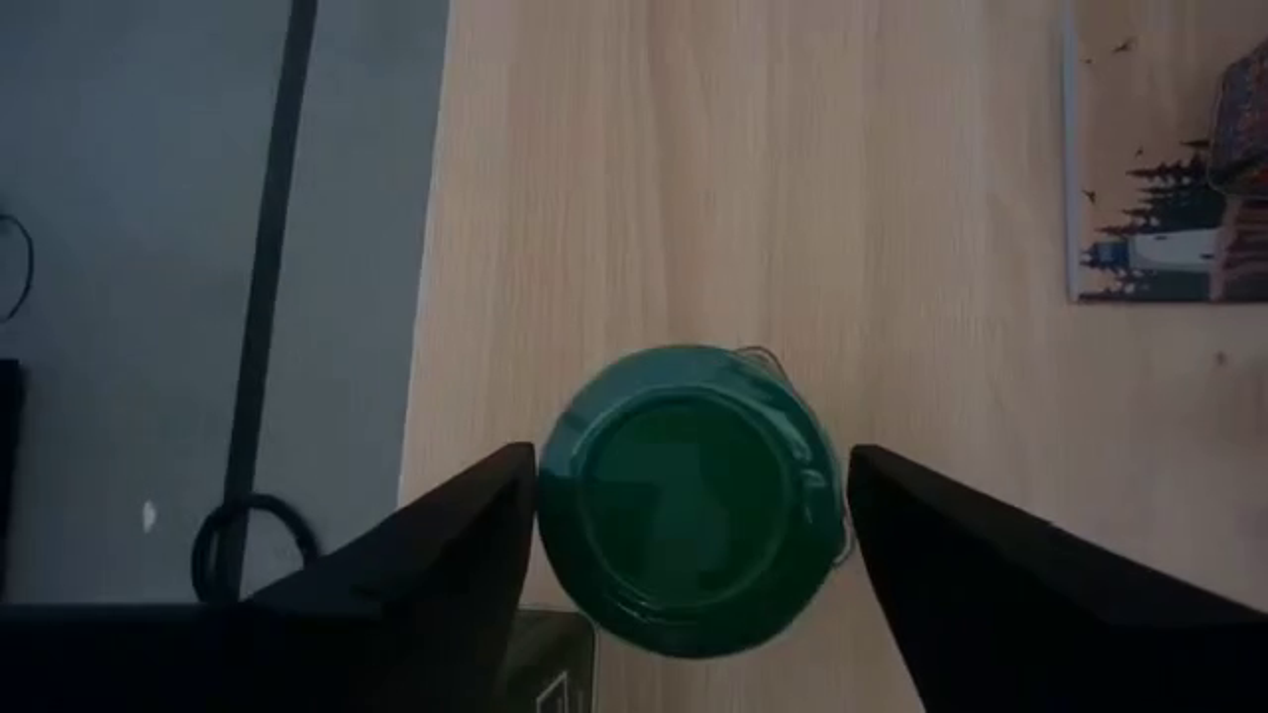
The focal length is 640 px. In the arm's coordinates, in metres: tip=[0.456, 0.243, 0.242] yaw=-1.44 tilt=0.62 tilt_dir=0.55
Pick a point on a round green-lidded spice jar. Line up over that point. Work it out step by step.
Round green-lidded spice jar: pixel (686, 502)
Where the gripper would land: (697, 473)
Offset right in the image ≈ 0.000 m
Offset up in the image ≈ -0.005 m
Image right, in the arm's axes = (cos(yaw), sin(yaw)) = (cos(-1.44), sin(-1.44)) = (0.130, -0.991)
Image up, in the arm's axes = (-sin(yaw), cos(yaw)) = (0.991, 0.130)
Move = offset right · image right + offset up · image up = 0.000 · (0.130, -0.991) + (-0.005) · (0.991, 0.130) = (-0.005, -0.001) m
New position = tip + move = (0.456, 0.243) + (-0.005, -0.001) = (0.451, 0.242) m
Distance to move = √((-0.005)² + (-0.001)²) = 0.005 m
Lined up to begin with (within 0.02 m)? 0.005 < 0.02, so yes
